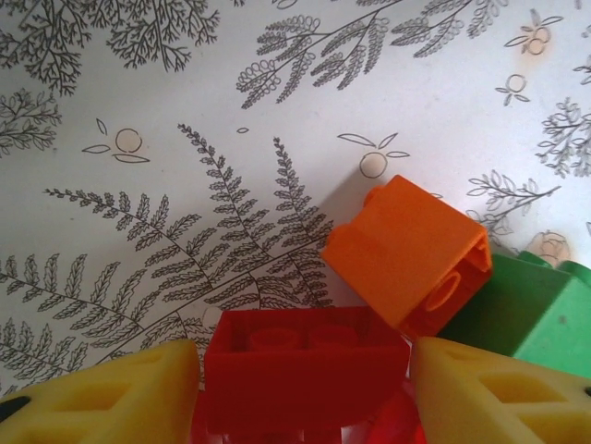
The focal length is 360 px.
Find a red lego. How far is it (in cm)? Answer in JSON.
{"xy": [310, 369], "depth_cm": 7.8}
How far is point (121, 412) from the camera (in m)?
0.06
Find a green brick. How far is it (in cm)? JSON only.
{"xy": [530, 314], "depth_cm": 8.8}
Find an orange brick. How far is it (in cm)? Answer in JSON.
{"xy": [411, 254], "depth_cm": 8.7}
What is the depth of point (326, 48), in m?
0.11
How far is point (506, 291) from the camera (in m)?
0.10
